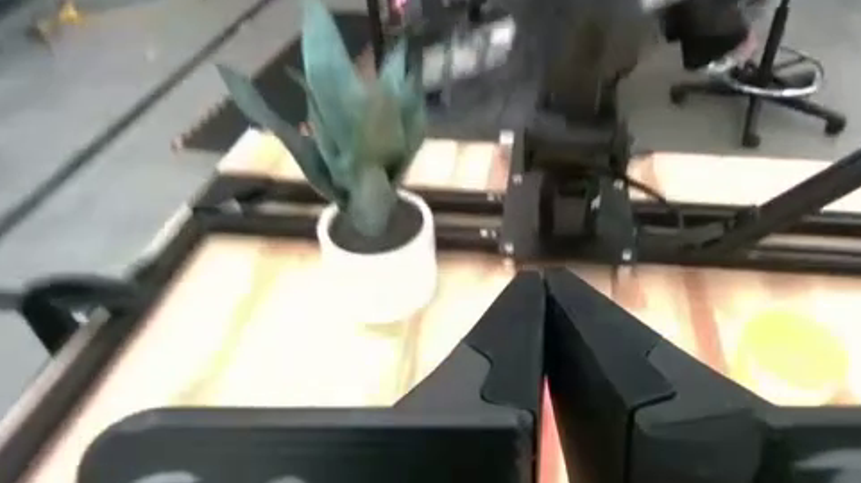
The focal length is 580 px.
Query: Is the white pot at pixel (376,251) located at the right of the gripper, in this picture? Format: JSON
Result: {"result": false}
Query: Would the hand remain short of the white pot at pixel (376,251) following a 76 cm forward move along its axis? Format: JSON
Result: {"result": false}
